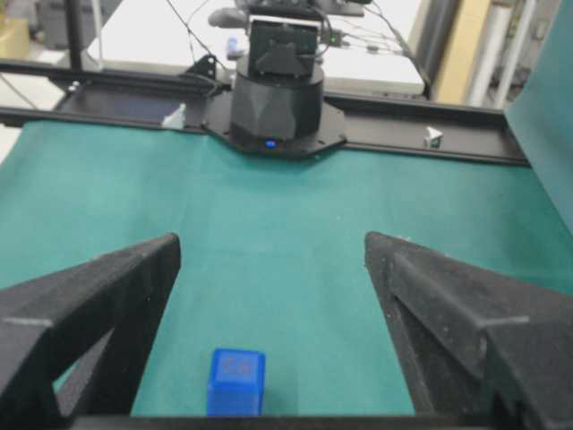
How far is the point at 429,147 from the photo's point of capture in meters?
0.744

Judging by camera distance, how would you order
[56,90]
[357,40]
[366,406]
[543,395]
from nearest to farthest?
[543,395] < [366,406] < [56,90] < [357,40]

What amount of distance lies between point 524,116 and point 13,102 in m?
0.656

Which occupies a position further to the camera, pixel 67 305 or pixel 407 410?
pixel 407 410

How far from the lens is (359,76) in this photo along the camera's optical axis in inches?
36.82

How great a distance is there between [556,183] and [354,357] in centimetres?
36.0

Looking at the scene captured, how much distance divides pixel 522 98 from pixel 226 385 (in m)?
0.605

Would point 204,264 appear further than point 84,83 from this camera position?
No

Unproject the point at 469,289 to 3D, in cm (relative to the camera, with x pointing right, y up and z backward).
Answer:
(3.3, -1.2, -10.3)

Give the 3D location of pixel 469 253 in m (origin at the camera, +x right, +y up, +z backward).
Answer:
(0.192, -0.031, -0.595)

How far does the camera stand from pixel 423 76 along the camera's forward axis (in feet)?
3.308

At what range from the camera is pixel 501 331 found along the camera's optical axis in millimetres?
85

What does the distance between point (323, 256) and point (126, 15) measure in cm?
72.6

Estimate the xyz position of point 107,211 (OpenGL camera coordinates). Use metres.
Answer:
(-0.170, 0.011, -0.570)

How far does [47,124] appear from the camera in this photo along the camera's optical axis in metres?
0.688

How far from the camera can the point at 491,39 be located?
5.321 feet

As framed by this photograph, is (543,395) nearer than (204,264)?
Yes

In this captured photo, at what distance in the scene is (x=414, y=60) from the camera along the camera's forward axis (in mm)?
1052

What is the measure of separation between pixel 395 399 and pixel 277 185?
0.950ft

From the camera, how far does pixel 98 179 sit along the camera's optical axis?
2.009 ft

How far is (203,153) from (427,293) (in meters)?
0.597

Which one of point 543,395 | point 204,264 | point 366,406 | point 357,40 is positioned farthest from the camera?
point 357,40

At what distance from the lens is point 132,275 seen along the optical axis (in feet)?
0.394
